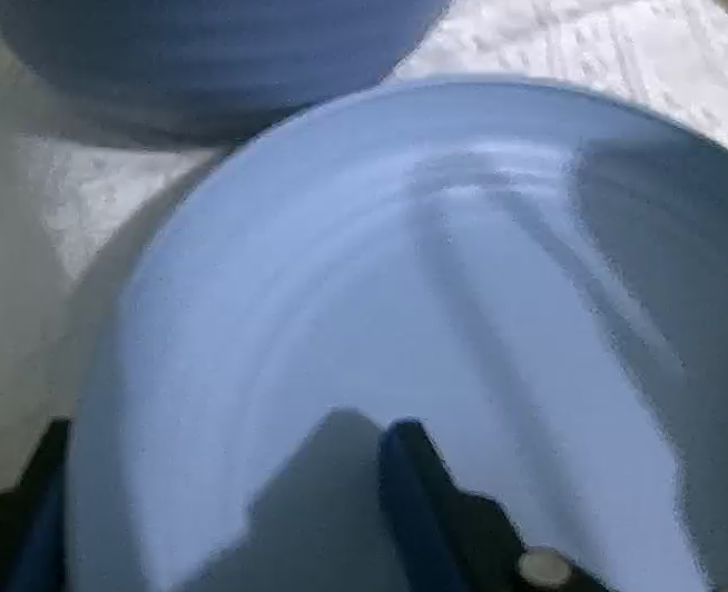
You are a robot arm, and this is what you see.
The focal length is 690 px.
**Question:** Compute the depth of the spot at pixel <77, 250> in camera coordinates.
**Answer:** About 15.8 centimeters.

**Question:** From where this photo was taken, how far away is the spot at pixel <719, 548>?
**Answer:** About 12.9 centimeters.

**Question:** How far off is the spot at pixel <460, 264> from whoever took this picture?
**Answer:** About 15.6 centimeters.

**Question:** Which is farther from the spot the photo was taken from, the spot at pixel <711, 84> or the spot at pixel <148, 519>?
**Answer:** The spot at pixel <711, 84>.

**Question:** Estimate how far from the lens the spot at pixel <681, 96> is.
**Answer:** About 23.0 centimeters.

